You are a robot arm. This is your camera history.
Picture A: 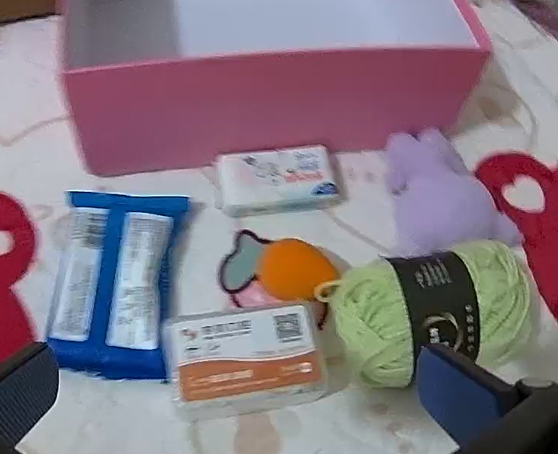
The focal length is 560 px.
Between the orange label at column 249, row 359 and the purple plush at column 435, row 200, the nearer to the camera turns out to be the orange label.
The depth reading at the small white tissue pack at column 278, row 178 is 0.40 metres.
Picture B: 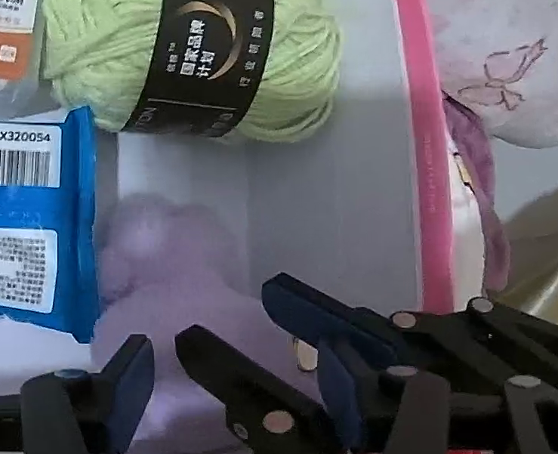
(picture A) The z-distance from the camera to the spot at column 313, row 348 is 0.33 metres.
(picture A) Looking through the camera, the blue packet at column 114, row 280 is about 0.35 metres away.
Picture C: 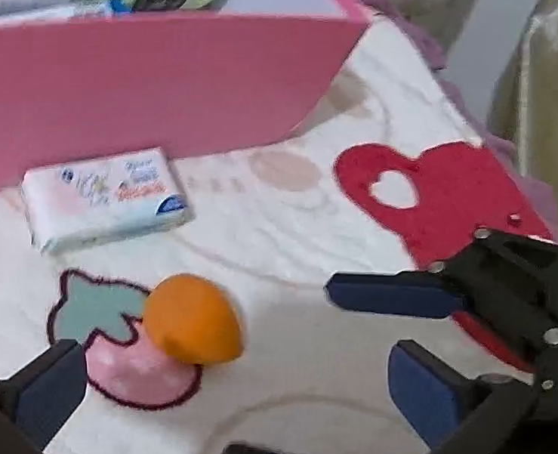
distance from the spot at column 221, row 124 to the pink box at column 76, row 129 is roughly 0.09 metres
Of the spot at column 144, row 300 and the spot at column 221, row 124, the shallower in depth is the spot at column 144, row 300.
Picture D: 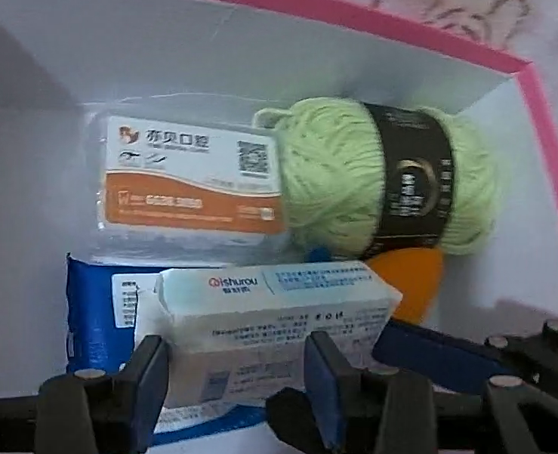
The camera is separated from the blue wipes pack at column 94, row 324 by 0.21 metres.
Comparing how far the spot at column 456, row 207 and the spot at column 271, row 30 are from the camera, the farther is the spot at column 456, row 207.
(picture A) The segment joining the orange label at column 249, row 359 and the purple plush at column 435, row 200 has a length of 0.17 metres.
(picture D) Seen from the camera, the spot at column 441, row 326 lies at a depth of 0.31 metres.
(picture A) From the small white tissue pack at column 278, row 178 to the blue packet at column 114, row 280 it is 0.13 metres.
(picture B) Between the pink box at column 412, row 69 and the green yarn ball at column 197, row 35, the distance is 0.08 metres.
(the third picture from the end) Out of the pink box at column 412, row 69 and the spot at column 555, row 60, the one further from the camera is the spot at column 555, row 60.
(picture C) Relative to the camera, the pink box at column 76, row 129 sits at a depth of 0.26 metres.
